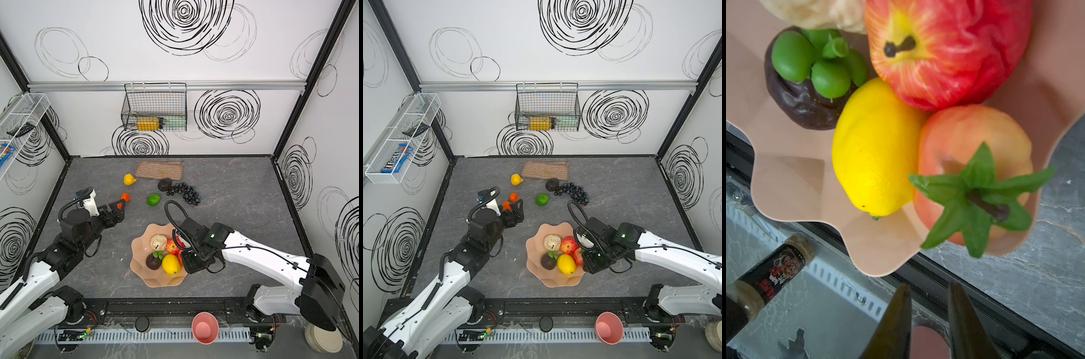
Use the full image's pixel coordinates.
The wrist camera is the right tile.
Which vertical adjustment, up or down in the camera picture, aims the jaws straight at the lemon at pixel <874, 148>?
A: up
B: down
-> A
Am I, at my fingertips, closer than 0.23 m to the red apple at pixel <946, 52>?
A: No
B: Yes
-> B
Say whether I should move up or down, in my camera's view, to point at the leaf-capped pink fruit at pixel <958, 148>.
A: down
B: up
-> B
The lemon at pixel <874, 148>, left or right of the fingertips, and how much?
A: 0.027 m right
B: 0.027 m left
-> B
